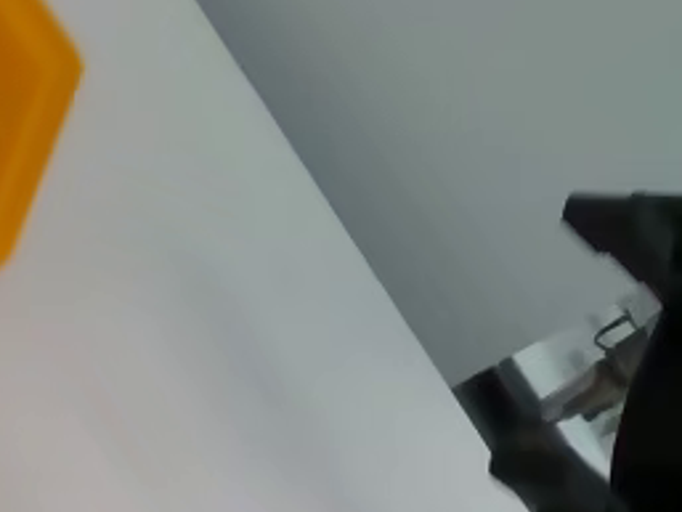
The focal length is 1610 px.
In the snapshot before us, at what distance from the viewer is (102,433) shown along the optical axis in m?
0.586

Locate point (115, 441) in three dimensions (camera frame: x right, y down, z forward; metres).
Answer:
(-0.080, 0.066, 0.589)

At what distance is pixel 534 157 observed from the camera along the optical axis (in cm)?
80.4

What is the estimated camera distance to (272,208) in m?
0.754

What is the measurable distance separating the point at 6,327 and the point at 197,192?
0.514ft

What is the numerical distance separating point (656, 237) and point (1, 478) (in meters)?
0.225

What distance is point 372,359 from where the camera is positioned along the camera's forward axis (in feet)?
2.482

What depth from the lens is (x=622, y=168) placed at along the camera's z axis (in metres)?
0.792

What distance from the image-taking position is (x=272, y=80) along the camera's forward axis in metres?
0.836

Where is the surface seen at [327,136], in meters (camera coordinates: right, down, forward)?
(-0.007, -0.062, 0.837)

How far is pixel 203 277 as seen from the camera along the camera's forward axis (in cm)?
68.3

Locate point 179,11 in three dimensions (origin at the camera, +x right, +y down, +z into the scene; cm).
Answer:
(-7.9, -11.8, 77.8)

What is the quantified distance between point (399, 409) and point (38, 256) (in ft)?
0.706

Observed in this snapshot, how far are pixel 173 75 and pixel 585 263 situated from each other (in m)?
0.232

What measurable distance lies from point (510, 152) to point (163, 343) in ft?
0.800

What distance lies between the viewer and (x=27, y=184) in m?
0.469

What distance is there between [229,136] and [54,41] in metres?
0.295

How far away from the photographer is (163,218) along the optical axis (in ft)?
2.238
